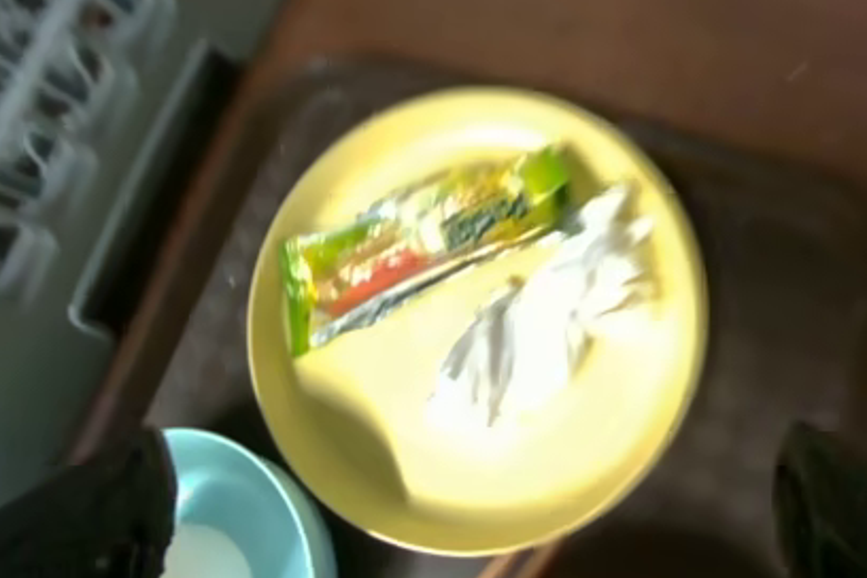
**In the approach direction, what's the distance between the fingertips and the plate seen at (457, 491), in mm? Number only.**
136

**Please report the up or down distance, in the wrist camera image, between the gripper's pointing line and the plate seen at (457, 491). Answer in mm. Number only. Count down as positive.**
137

